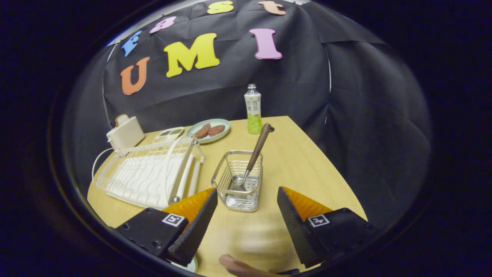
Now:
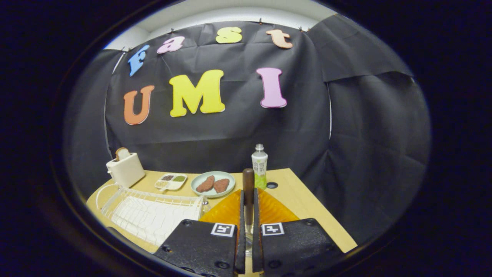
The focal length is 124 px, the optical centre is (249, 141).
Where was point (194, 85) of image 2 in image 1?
[188, 48]
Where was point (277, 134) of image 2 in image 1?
[273, 83]
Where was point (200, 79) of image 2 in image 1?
[194, 42]
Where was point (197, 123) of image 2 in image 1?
[193, 78]
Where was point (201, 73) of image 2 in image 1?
[194, 38]
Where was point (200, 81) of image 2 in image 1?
[193, 44]
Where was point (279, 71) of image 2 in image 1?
[272, 31]
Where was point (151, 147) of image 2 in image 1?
[149, 110]
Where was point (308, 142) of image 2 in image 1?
[307, 94]
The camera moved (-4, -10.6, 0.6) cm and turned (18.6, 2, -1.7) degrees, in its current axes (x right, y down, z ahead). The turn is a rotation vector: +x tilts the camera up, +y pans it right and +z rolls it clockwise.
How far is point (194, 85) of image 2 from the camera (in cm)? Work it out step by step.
Match in image 1: (188, 48)
Lens distortion: too large to triangulate
Estimated depth ≈ 62.5 cm
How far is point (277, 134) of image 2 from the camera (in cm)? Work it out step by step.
Match in image 1: (273, 83)
Lens distortion: too large to triangulate
Estimated depth ≈ 74.1 cm
